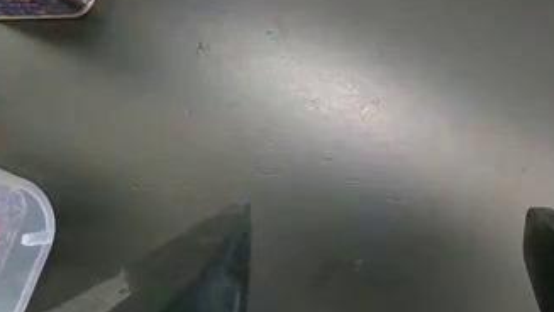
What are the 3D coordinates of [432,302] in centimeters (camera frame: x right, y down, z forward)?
(6.9, 6.5, 23.9)

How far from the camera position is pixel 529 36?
240 mm

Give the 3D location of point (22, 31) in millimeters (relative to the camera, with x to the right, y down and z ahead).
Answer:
(-126, -63, 285)

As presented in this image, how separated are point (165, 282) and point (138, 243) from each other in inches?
7.83

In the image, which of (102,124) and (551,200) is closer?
(551,200)

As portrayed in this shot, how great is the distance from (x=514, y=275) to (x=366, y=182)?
7.6cm

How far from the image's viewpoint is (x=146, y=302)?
6.9 cm

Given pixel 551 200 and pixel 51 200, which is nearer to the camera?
pixel 551 200

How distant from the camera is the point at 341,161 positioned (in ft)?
0.824

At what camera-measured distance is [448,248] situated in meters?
0.239

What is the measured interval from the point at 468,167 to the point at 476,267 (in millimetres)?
44

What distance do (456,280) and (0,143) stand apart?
0.743 ft

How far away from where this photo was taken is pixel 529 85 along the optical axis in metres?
0.238

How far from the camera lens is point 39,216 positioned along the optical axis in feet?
0.861

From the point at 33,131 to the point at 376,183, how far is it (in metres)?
0.169

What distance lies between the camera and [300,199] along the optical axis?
9.96 inches

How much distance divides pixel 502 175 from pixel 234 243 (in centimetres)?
17.9

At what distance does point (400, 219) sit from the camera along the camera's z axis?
0.801 ft

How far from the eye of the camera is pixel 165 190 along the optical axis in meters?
0.265

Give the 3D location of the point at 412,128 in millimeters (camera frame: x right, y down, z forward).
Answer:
(62, -13, 246)
